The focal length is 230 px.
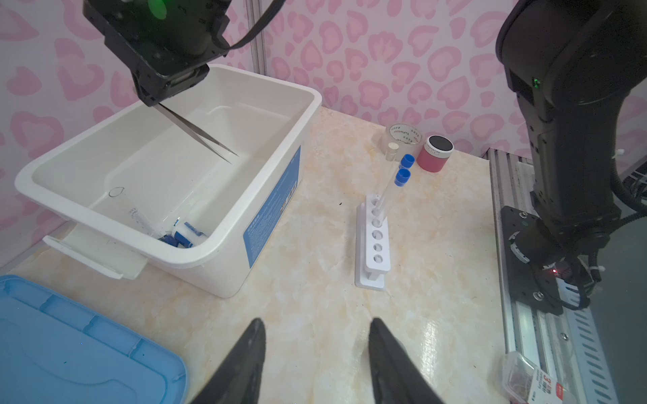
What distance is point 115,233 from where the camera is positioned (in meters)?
0.197

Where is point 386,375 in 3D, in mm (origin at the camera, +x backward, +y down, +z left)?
(-71, 51, -23)

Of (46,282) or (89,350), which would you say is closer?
(89,350)

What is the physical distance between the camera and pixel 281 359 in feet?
0.973

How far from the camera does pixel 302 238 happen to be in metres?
0.408

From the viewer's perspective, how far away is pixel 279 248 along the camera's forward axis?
1.291 ft

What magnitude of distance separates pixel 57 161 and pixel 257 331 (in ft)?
1.071

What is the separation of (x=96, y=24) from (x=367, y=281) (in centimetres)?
39.1

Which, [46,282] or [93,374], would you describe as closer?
[93,374]

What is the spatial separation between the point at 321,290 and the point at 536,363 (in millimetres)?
309

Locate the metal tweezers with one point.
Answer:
(199,135)

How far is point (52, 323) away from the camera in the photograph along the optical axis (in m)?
0.296

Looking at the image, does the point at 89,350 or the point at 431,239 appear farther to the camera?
the point at 431,239

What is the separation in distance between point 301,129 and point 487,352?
393mm

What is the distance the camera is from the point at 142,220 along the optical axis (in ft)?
1.196

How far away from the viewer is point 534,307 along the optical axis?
1.165 feet

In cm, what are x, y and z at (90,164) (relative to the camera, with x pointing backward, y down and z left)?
(-28.2, -4.4, 28.0)

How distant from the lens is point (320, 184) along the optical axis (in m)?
0.493
